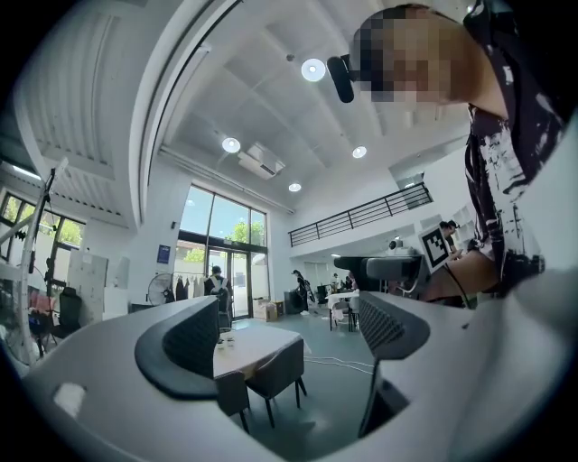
[request] The surface at (177, 263) is how far from the camera (m)? Answer in a sentence.
[reply] The distance from the camera to the surface at (177, 263) is 3.09m.
[request] depth of the table at (253, 341)
In m, please. Answer in a sentence.
[reply] The image puts the table at (253, 341) at a depth of 0.98m.
[request] Say the depth of the surface at (223, 263). In m, please. Tell me briefly.
[reply] The surface at (223, 263) lies at roughly 4.30m from the camera.
[request] Could you estimate how far the surface at (265, 199) is from the camera (m)? Answer in a sentence.
[reply] From the viewpoint of this photo, the surface at (265, 199) is 5.99m away.
[request] Please report the distance between the lens and the surface at (313, 201). In m, please. Answer in a sentence.
[reply] In this image, the depth of the surface at (313, 201) is roughly 6.47m.
[request] The surface at (381, 138) or the surface at (289, 125), which one's closer? Answer in a sentence.
[reply] In the comparison between the surface at (289, 125) and the surface at (381, 138), the closer to the camera is the surface at (289, 125).
[request] Tell me if the surface at (332, 226) is beyond 2.4m from the camera. Write 1 for yes and 0 for no.
[reply] 1
